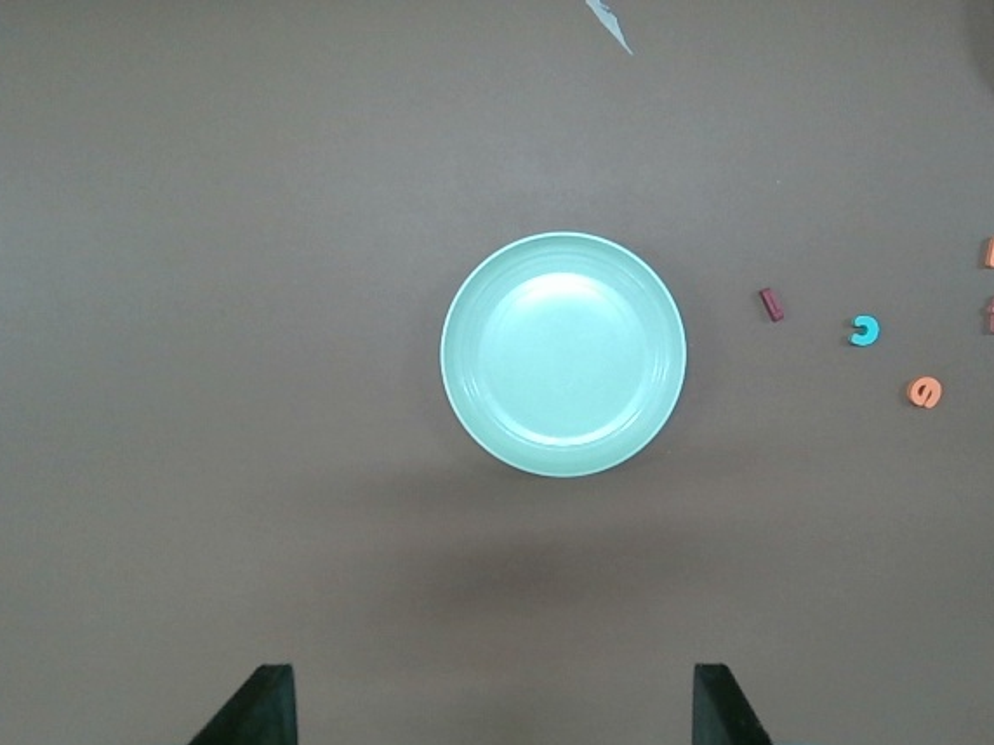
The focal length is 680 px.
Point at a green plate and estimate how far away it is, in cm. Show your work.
Location: (563, 355)
Endpoints: (440, 355), (685, 355)
Size in pixels = 685 - 440 = 245 px
Physical size ≈ 19.7 cm
Distance = focal length · physical size / size in pixels = 680 · 19.7 / 245 = 54.7 cm
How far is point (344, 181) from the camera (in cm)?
54.5
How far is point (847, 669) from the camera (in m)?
0.61
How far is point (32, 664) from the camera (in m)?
0.61
